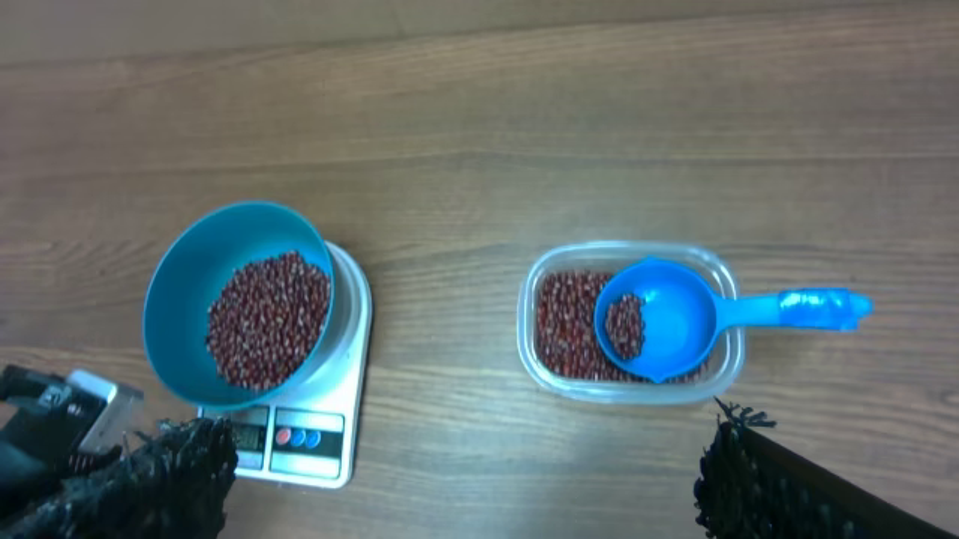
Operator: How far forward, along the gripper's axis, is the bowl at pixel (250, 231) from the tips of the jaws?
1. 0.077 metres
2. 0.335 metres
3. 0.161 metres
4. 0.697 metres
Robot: 2
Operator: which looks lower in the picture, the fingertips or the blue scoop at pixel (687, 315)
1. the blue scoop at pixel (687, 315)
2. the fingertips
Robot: 2
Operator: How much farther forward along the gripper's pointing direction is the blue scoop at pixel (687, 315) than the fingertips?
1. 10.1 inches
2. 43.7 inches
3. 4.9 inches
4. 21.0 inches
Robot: 1
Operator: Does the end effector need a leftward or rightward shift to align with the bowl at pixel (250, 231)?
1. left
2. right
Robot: 1
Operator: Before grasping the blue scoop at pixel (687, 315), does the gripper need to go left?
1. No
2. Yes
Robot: 1
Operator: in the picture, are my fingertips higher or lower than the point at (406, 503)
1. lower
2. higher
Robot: 2
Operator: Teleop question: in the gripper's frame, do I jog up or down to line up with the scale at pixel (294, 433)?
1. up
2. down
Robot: 2
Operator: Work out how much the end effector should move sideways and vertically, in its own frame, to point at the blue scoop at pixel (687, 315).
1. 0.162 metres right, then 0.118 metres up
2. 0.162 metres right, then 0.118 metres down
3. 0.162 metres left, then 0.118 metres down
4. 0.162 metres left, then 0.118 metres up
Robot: 2
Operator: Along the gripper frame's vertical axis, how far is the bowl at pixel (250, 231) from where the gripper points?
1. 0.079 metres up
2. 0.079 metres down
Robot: 2
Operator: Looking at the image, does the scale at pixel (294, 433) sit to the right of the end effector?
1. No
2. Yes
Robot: 1
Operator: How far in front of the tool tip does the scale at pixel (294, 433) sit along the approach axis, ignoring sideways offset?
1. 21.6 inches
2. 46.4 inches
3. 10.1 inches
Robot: 3
